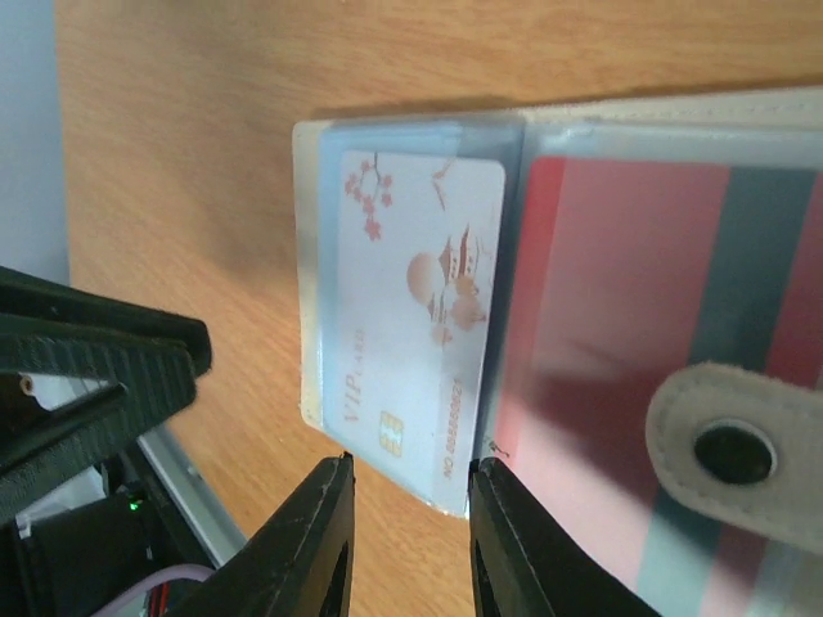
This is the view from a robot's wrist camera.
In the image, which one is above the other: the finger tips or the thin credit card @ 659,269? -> the thin credit card @ 659,269
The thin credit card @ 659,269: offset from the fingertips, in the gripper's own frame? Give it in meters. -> 0.04 m to the right, 0.04 m up and 0.01 m forward
